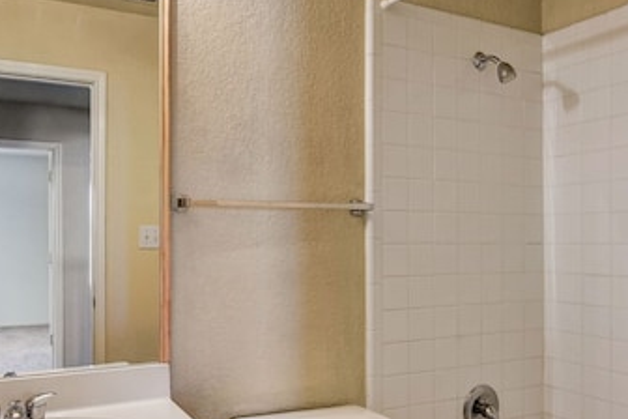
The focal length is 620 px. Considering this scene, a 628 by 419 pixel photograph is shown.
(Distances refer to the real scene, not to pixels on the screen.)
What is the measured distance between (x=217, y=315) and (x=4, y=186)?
654mm

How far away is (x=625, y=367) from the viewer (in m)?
2.12

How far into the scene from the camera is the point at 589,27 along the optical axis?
231 centimetres

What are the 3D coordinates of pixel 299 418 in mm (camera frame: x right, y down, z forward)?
(-42, 604, 1771)

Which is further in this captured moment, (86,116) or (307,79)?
(307,79)

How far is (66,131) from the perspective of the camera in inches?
62.5

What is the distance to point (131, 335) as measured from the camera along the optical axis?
1619 mm

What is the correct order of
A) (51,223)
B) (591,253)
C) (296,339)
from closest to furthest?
(51,223)
(296,339)
(591,253)

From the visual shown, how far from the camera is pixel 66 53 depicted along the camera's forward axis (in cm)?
160

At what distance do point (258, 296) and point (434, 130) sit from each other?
0.85 m

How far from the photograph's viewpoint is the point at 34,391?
1484 mm

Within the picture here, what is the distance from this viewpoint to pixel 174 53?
67.7 inches

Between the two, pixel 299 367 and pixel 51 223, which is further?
pixel 299 367

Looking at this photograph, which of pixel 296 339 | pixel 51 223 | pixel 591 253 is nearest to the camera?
pixel 51 223

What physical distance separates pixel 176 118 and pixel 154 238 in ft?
1.10

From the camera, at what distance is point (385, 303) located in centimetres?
203

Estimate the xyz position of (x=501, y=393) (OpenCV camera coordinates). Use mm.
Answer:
(680, 673, 2266)

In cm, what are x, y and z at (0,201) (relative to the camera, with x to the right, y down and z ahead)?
(-77, -2, 149)

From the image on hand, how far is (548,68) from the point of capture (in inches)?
96.7

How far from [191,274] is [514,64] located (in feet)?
4.82

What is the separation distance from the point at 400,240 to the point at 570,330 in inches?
30.5

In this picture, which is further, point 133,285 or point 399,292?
point 399,292

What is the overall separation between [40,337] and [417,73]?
1.43m
